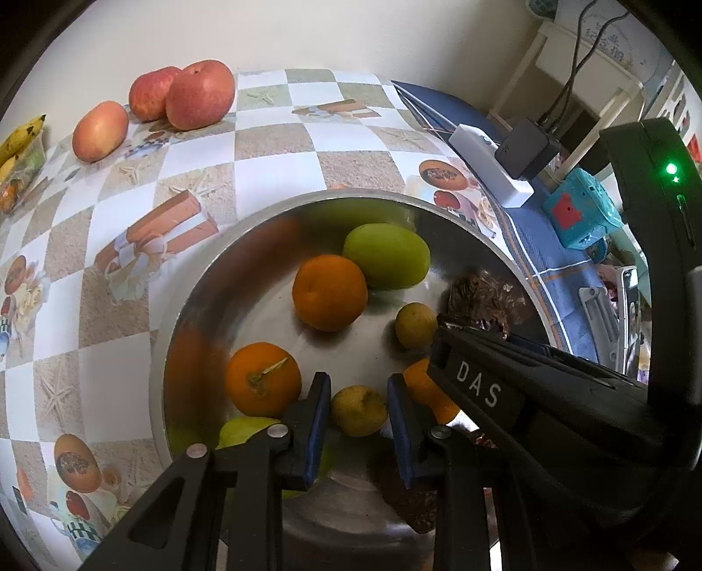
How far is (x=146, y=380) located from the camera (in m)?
0.114

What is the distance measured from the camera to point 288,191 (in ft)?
0.565

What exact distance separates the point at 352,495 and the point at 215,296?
124 millimetres

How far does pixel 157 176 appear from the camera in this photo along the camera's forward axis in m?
0.154

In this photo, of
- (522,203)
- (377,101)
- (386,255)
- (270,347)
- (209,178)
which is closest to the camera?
(270,347)

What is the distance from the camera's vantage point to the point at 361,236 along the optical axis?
0.141 m

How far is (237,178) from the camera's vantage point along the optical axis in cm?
16.6

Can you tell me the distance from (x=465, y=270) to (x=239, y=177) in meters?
0.174

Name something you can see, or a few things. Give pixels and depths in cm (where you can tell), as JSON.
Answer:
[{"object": "green fruit", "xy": [386, 255], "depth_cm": 13.9}, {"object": "banana", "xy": [20, 136]}, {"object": "steel bowl", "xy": [198, 299], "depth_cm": 11.2}, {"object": "small yellow fruit", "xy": [359, 410], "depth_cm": 11.0}]

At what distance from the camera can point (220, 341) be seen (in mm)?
125

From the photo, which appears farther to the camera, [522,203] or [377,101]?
[377,101]

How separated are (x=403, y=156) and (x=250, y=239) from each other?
0.162 meters

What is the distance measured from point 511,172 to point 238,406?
30.5 centimetres

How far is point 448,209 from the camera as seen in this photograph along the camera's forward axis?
203mm

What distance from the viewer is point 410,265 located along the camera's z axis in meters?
0.142

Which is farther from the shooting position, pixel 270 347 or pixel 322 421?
pixel 270 347

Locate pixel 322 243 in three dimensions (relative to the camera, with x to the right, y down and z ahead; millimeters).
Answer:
(-20, -39, 159)

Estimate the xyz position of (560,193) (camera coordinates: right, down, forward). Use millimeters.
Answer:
(252, -141, 238)
